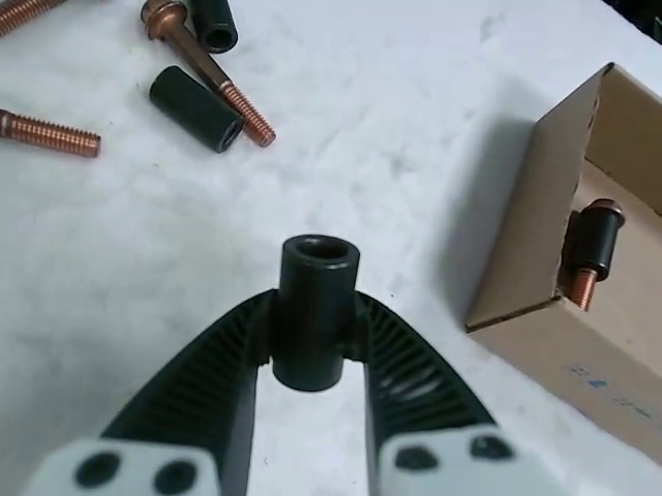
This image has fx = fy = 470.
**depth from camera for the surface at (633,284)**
23.6 centimetres

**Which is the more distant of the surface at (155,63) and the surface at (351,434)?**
the surface at (155,63)

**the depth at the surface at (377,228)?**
20.0 centimetres

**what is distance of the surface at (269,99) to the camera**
21.5 centimetres

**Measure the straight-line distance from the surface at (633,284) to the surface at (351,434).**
16.9 centimetres

